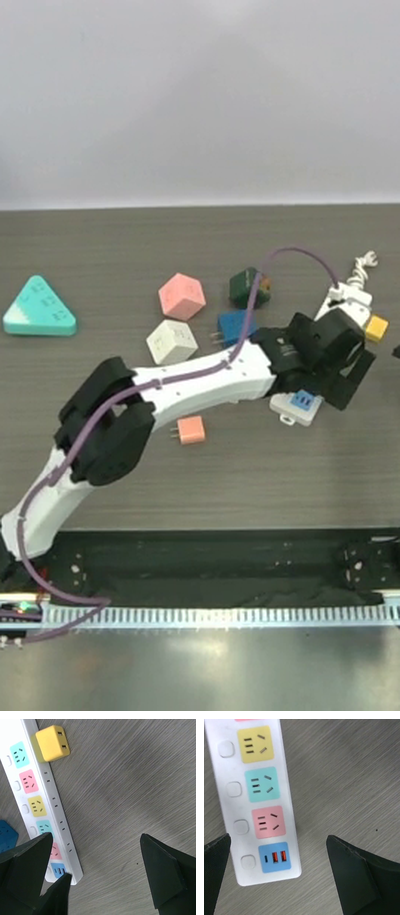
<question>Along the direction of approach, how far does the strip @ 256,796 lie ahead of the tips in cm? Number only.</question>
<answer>4.8</answer>
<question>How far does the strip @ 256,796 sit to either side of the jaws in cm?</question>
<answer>2.5 left</answer>
